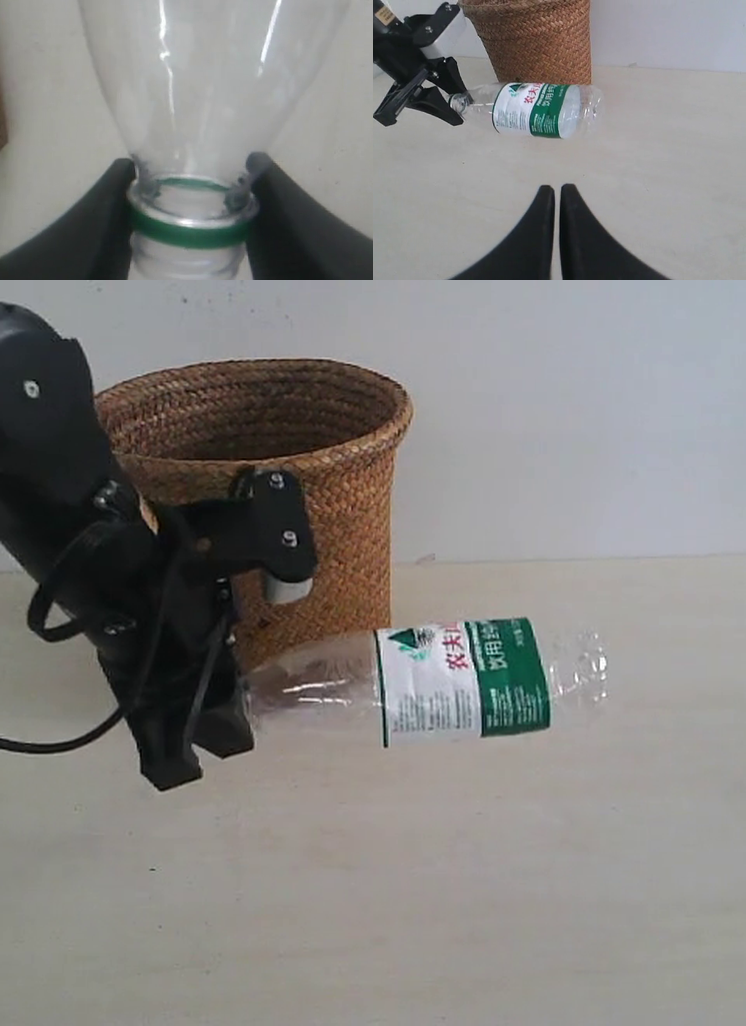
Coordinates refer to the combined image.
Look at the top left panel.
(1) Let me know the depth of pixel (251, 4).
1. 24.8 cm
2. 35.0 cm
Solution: 1.
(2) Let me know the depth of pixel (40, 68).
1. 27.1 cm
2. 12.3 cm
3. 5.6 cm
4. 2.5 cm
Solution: 1.
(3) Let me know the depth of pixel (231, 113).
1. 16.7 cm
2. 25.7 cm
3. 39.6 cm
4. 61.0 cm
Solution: 2.
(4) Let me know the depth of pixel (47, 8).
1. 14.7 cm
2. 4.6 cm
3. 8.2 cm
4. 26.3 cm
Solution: 4.
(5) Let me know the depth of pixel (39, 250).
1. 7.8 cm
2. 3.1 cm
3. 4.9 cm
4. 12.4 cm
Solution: 1.
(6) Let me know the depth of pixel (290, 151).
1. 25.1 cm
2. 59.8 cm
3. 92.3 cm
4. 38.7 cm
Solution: 1.
